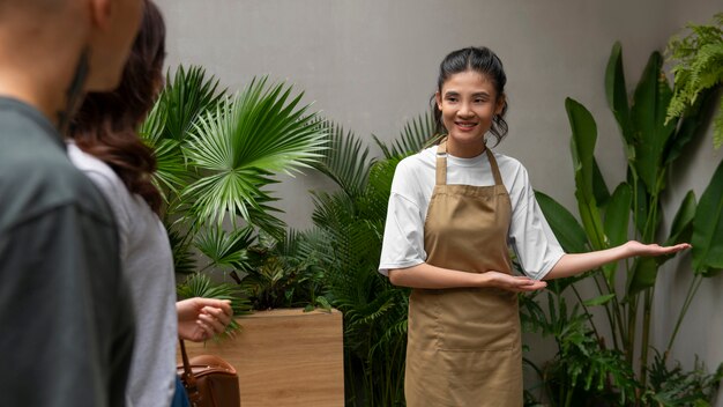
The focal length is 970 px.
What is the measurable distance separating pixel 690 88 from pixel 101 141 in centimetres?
430

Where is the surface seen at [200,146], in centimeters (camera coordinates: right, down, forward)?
(-83, -30, 499)

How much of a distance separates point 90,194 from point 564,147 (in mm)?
5794

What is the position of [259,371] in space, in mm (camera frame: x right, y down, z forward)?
(-507, 834, 4801)

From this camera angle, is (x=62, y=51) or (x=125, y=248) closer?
(x=62, y=51)

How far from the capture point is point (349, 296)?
17.3ft

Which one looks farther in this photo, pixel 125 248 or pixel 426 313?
pixel 426 313

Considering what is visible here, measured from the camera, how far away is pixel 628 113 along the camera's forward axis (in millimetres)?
6094

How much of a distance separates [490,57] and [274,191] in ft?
8.22

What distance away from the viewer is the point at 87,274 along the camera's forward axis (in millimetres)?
597

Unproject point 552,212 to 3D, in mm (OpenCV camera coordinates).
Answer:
(1166, 53, 5898)

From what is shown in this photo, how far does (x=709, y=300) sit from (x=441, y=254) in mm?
3044

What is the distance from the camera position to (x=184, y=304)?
201 centimetres

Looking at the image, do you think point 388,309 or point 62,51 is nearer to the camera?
point 62,51

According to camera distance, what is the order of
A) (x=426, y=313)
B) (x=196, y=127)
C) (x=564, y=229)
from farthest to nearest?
1. (x=564, y=229)
2. (x=196, y=127)
3. (x=426, y=313)

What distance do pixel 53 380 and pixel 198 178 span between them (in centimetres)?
477

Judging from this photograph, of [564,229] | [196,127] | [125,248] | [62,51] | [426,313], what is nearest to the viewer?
[62,51]

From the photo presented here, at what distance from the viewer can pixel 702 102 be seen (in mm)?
5652

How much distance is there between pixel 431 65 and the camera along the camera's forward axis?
5973 mm

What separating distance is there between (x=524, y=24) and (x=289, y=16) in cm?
151

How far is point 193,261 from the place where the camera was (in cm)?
523

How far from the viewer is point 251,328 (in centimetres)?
480

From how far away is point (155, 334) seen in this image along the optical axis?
4.97 feet
